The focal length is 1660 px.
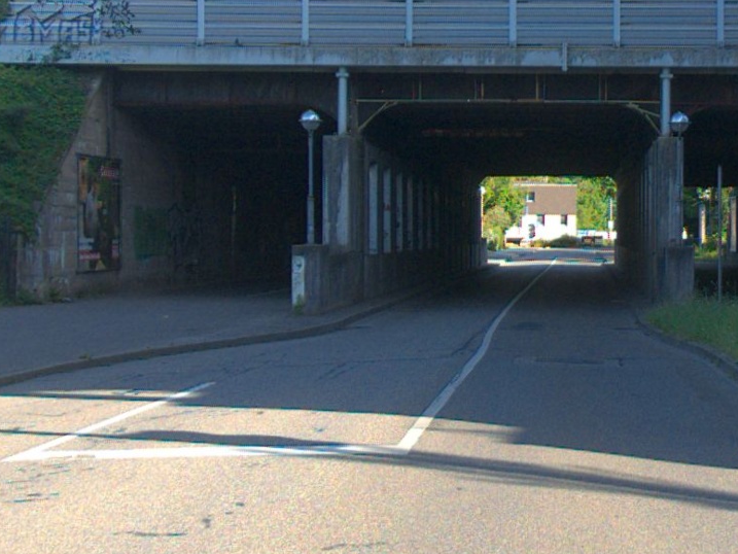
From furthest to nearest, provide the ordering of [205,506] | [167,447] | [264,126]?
[264,126] > [167,447] > [205,506]

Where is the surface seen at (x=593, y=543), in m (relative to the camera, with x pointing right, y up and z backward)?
(1.21, -1.38, -8.95)

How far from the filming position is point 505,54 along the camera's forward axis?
39753 millimetres

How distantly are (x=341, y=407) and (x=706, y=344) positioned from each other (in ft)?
35.0

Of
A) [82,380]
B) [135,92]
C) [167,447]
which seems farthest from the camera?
[135,92]

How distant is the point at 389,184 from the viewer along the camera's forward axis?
157 ft

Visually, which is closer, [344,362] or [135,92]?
[344,362]

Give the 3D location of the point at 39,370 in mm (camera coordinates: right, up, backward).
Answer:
(-4350, -1176, -23041)

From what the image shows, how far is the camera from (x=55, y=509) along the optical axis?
10.7 meters

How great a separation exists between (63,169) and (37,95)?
2874 millimetres

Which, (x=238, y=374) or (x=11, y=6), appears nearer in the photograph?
(x=238, y=374)

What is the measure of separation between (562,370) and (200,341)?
8628 millimetres

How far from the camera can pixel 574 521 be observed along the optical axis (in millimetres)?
9647

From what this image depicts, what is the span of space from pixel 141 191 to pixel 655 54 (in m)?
14.4

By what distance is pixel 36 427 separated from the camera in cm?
1558

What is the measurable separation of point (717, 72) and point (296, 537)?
3325 cm

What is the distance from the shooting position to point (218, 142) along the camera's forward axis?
54640mm

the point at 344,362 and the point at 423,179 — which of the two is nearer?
the point at 344,362

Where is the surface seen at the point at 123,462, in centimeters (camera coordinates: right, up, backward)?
(-180, -131, -1268)

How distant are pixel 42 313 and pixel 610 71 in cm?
1526

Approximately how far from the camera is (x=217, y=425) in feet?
49.3

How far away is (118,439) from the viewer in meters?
14.2

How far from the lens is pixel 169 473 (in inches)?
471
